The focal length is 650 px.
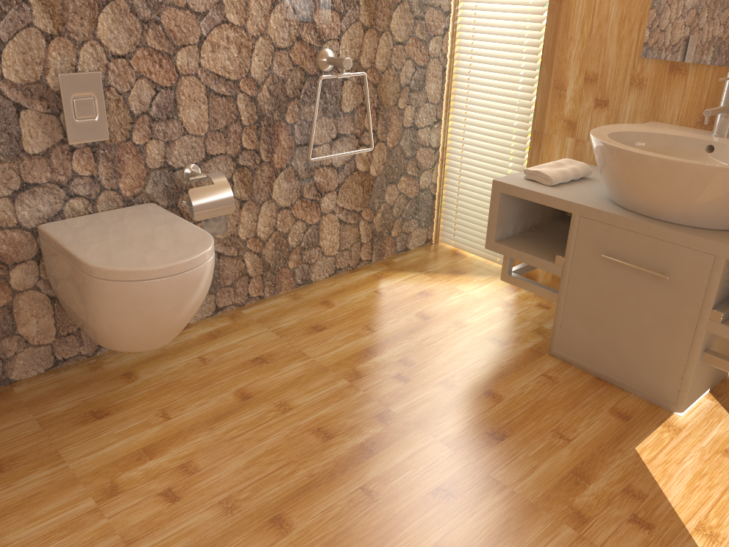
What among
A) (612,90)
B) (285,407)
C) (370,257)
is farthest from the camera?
(370,257)

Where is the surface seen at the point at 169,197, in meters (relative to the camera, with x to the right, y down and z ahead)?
(-0.66, -0.26, 2.20)

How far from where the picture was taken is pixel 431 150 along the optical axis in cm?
303

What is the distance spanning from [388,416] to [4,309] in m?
1.19

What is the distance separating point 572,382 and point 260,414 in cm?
103

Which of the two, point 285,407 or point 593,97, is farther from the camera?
point 593,97

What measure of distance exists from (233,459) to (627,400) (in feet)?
4.08

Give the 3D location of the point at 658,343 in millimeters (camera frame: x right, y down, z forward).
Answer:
(911, 216, 2018)

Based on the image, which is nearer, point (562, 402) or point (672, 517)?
point (672, 517)

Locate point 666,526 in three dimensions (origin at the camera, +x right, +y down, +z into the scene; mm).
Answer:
(746, 623, 1609)

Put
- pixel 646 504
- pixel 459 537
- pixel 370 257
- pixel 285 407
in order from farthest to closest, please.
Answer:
1. pixel 370 257
2. pixel 285 407
3. pixel 646 504
4. pixel 459 537

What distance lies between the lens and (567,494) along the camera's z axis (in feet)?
5.57

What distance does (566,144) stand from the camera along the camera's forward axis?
2.63 meters

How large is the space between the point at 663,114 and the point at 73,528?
224 centimetres

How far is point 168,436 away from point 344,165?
1.32 m

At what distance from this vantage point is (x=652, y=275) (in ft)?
6.49

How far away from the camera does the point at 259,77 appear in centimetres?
228

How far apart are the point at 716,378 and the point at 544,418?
0.65m

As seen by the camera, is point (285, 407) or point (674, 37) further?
point (674, 37)

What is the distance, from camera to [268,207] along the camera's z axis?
2.49 m

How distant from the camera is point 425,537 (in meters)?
1.55

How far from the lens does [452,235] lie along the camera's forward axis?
3.22 m

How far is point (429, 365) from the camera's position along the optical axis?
2.25 m
